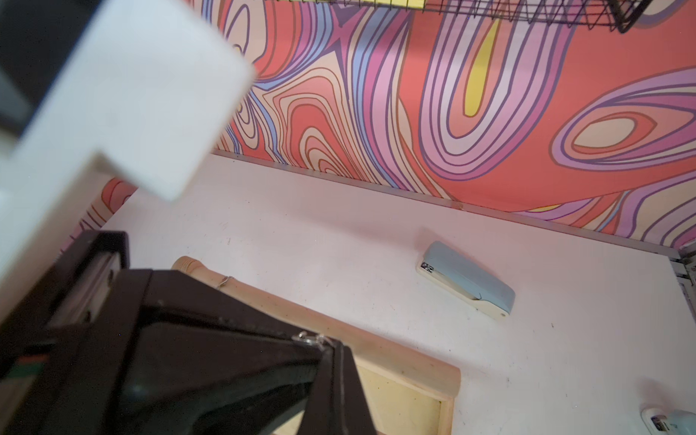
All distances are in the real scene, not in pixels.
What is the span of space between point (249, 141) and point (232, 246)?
0.272 m

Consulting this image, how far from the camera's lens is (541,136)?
0.429m

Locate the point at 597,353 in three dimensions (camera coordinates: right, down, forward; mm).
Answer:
(373, 191, 395)

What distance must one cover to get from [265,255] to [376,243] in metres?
0.222

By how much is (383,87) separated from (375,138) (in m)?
0.101

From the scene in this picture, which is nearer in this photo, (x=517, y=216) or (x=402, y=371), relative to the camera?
(x=402, y=371)

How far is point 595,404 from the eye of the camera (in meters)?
0.361

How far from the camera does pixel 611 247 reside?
0.487 meters

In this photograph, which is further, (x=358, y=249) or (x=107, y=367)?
(x=358, y=249)

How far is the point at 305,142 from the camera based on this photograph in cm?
59.0

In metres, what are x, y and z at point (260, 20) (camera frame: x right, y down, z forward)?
(-0.151, -0.315, 0.427)

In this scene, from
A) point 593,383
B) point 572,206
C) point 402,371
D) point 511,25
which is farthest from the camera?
point 572,206

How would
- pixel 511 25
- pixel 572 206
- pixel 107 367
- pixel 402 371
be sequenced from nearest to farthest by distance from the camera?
pixel 107 367 < pixel 402 371 < pixel 511 25 < pixel 572 206

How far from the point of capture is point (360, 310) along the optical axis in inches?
17.19

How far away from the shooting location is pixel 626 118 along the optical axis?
378 mm

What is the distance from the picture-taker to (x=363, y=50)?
0.414 m

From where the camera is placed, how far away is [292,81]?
489 mm

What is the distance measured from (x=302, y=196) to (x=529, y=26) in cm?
45.6

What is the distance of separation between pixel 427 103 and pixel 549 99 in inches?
6.84

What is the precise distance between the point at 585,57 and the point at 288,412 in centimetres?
49.1

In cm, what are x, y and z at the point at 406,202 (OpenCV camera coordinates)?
(12.5, -3.0, 55.8)

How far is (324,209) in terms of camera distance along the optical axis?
0.557 metres

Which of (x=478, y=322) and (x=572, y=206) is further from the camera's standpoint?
(x=572, y=206)
